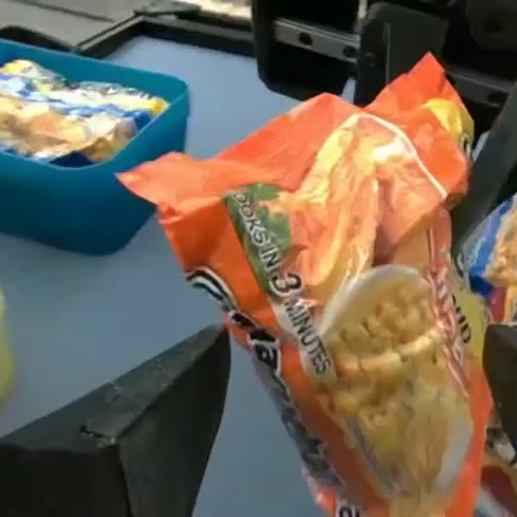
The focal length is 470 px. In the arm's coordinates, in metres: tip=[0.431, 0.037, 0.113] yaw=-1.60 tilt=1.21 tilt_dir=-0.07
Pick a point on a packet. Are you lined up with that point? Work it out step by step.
Packet: pixel (355, 287)
Where the gripper would land if lowered straight down: (360, 343)
Error right in the picture ≈ -0.006 m
Error up in the picture ≈ -0.008 m, after correcting for the viewing angle (in raw pixels, the point is above the landing spot)
Picture right, in the arm's axes = (cos(yaw), sin(yaw)) = (cos(-1.60), sin(-1.60)) = (-0.029, -1.000)
Picture up, in the arm's axes = (-sin(yaw), cos(yaw)) = (1.000, -0.029)
Move = error right × picture right + error up × picture up = -0.006 × (-0.029, -1.000) + (-0.008) × (1.000, -0.029) = (-0.008, 0.006) m
New position = tip + move = (0.431, 0.037) + (-0.008, 0.006) = (0.423, 0.043) m
Distance to move = √((-0.008)² + 0.006²) = 0.010 m
Lined up (within 0.02 m)? 0.010 < 0.02, so yes
